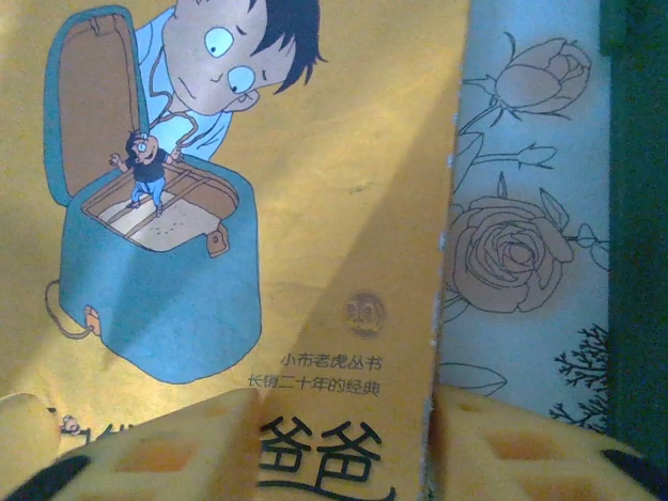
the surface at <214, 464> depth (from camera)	6.2 cm
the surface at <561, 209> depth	8.9 cm
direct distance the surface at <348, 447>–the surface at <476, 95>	8.2 cm
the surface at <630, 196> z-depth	8.0 cm
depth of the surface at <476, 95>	9.5 cm
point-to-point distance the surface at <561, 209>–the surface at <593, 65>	3.1 cm
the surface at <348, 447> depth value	8.3 cm
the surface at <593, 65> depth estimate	8.7 cm
